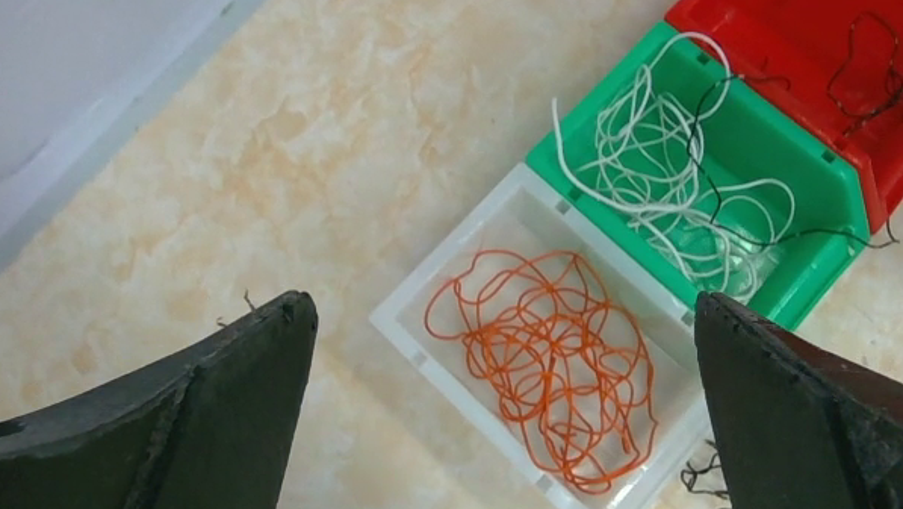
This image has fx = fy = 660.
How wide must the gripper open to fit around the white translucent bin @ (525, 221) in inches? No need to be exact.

It's about 5 inches across.

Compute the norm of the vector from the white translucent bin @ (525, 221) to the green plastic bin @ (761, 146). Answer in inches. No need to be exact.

Approximately 6 inches.

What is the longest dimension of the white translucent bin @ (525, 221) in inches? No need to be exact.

I make the white translucent bin @ (525, 221) about 7 inches.

